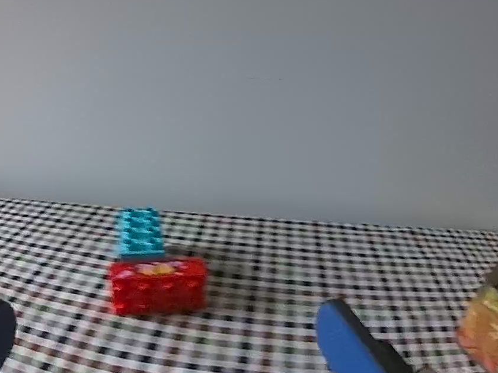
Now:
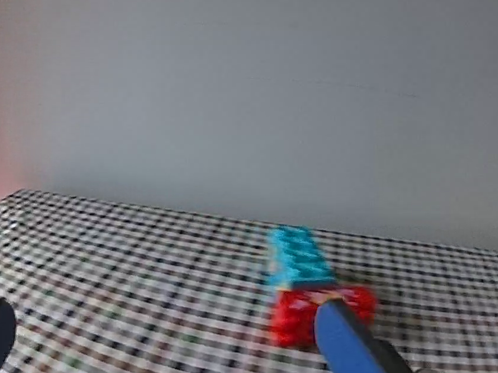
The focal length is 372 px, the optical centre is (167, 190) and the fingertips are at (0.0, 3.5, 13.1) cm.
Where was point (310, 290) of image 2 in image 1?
[141, 263]
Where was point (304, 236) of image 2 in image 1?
[148, 216]
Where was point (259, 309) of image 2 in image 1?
[107, 283]
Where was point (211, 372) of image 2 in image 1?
[52, 335]
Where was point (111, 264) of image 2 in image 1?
out of view
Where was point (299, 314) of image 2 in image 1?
[124, 283]
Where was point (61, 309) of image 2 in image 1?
out of view
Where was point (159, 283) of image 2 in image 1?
[27, 264]
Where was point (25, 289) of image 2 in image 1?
out of view
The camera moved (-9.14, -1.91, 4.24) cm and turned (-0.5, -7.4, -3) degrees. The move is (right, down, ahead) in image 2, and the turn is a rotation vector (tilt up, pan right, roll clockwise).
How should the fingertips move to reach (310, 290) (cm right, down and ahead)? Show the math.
Match in image 1: (141, 263)
Lens distortion: too large to triangulate
Depth ~ 24.3 cm
Right of the camera ~ 10.1 cm
Down from the camera ~ 7.2 cm
From the fingertips = (right, down, depth) - fingertips = (10.1, 7.2, 24.3) - (0.0, 3.5, 13.1) = (10.1, 3.7, 11.2) cm
Between the fingers? no
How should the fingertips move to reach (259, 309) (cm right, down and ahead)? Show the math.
Match in image 1: (107, 283)
Lens distortion: too large to triangulate
Depth ~ 29.1 cm
Right of the camera ~ 7.7 cm
Down from the camera ~ 10.0 cm
From the fingertips = (right, down, depth) - fingertips = (7.7, 10.0, 29.1) - (0.0, 3.5, 13.1) = (7.7, 6.5, 16.0) cm
Between the fingers? no
